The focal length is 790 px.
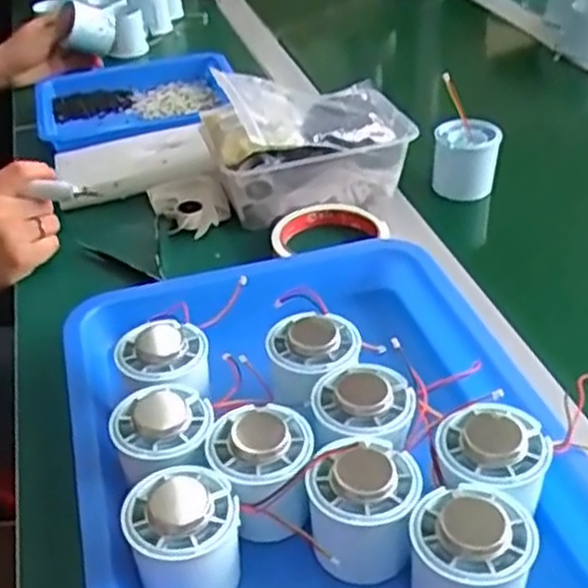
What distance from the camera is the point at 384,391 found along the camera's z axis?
0.418m

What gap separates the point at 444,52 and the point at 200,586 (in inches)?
46.04

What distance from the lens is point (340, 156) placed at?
0.639 m

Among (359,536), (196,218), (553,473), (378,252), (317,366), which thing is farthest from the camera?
(196,218)

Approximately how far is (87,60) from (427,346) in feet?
1.999

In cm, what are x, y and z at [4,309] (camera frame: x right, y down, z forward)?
(-23.5, 1.3, 62.9)

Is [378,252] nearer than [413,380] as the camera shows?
No

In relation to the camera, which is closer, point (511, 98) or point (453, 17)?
point (453, 17)

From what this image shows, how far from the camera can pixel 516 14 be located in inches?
46.07

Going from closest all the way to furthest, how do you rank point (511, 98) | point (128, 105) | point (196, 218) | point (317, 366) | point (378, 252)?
1. point (317, 366)
2. point (378, 252)
3. point (196, 218)
4. point (128, 105)
5. point (511, 98)

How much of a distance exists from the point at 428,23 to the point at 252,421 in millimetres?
1056

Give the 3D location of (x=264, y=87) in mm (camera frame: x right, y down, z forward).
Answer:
(-26, -176, 685)

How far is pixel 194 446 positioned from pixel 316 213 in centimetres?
30.8

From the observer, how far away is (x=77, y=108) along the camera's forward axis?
2.960 feet

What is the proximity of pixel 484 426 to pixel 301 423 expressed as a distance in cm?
9.4

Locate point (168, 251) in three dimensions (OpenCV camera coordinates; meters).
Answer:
(-0.106, -0.036, 0.664)

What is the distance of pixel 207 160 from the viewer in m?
0.716

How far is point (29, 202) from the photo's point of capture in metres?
0.623

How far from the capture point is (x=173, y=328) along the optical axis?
472mm

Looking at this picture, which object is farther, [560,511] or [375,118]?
[375,118]

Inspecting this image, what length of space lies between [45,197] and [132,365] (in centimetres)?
23.7

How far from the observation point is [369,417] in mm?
412

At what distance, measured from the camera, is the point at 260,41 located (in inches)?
41.41
